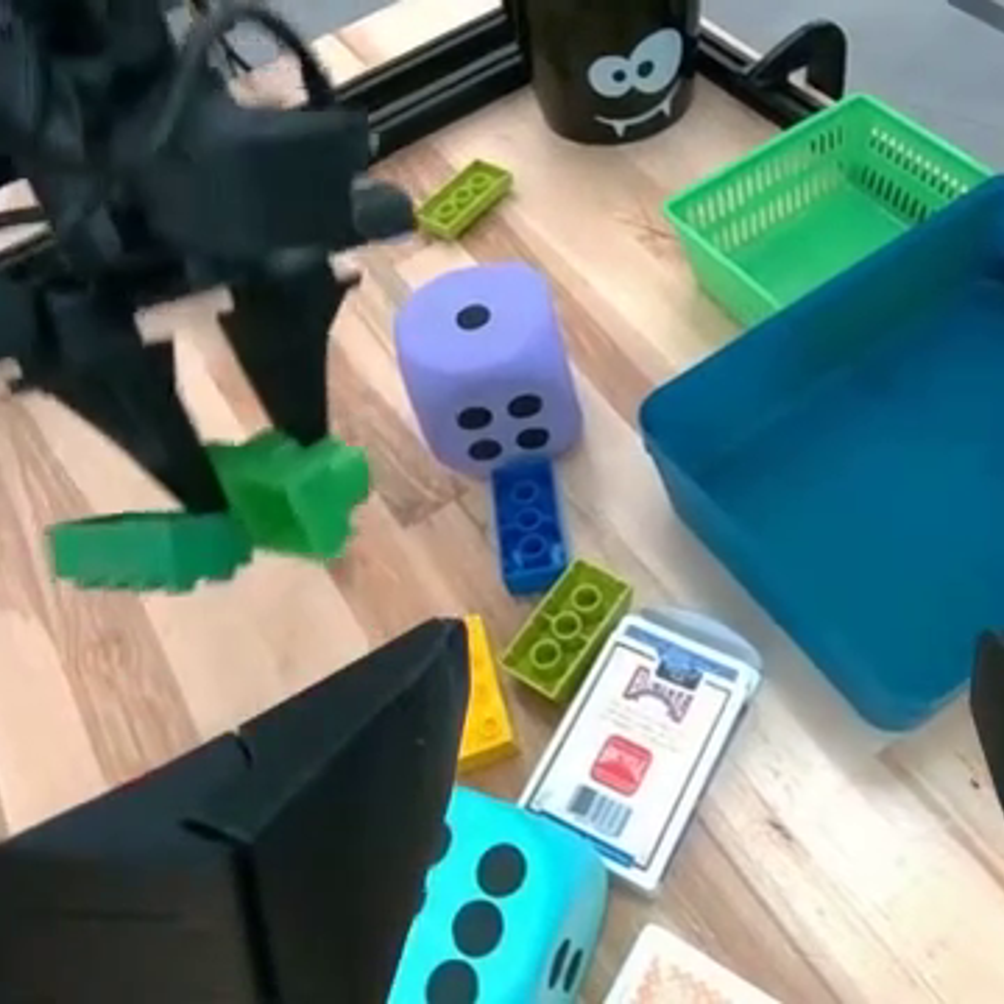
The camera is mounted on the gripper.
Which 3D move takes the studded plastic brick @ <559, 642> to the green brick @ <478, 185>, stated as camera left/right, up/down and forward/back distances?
Left 0.070 m; up 0.273 m; forward 0.185 m.
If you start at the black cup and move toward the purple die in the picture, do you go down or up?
Down.
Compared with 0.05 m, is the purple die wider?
Yes.
